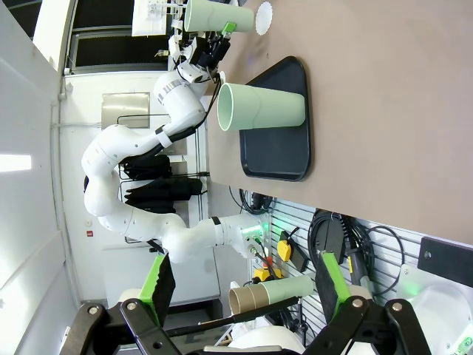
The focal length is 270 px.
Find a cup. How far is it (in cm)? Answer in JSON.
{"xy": [245, 106], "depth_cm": 43.9}
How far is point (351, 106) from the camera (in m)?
0.385
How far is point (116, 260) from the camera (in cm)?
391.2
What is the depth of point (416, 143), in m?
0.284
